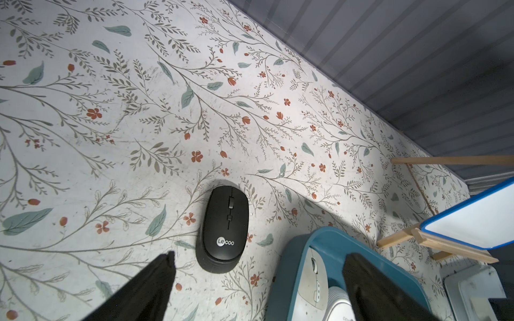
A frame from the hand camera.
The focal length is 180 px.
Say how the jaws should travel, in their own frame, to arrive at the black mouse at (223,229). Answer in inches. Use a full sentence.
In the end effector's own frame, reaching the black mouse at (223,229) takes a move of 1.5 in left, 3.0 in down and 3.7 in forward.
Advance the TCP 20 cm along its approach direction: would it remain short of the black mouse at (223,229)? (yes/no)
No.
